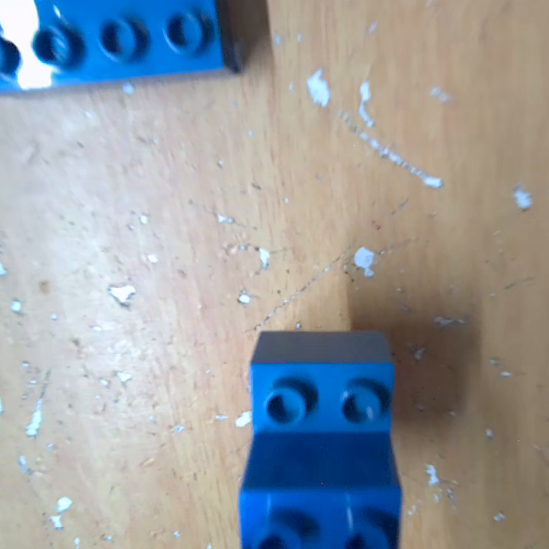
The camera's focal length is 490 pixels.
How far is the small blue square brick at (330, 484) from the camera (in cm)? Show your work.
Real span ≈ 3.1 cm
Edge pixels: (241, 484), (400, 484)
Span in the image = 400 − 241 = 159 px
Distance from the camera = focal length × real span / span in the image = 490 × 3.1 / 159 = 9.6 cm
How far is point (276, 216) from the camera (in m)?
0.150
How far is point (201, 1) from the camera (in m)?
0.116
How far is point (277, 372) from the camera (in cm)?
10.5
